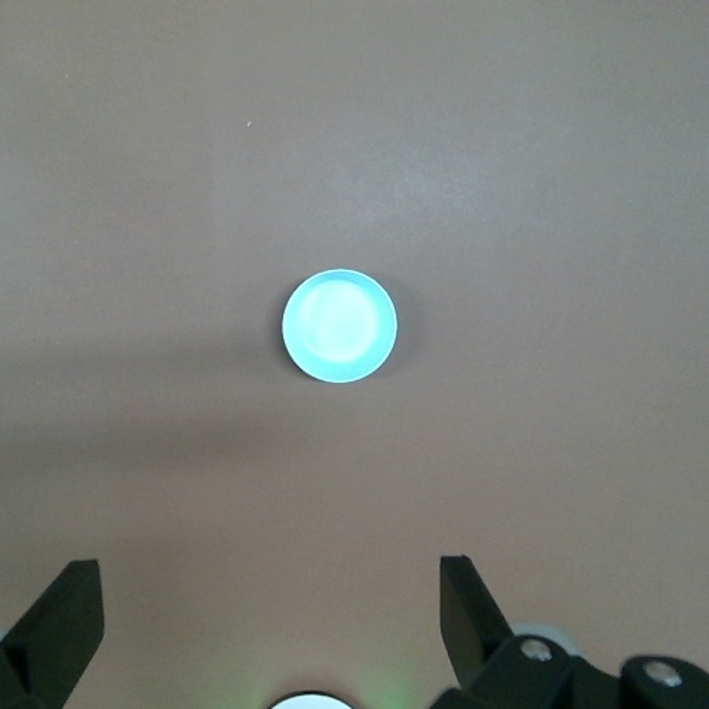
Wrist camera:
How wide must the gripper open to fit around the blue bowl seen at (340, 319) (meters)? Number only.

0.122

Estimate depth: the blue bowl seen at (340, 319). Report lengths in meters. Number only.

0.631

